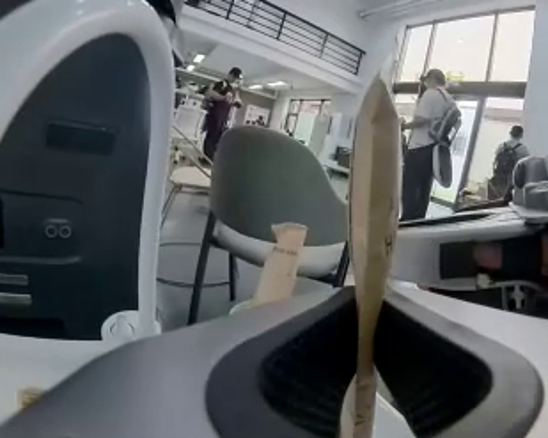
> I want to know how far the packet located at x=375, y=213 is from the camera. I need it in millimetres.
87 mm
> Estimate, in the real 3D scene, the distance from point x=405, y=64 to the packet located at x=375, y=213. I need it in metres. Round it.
6.78 m
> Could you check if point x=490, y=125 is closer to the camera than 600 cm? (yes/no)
yes
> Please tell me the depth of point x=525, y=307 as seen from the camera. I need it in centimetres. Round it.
11 cm
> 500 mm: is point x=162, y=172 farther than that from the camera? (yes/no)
no
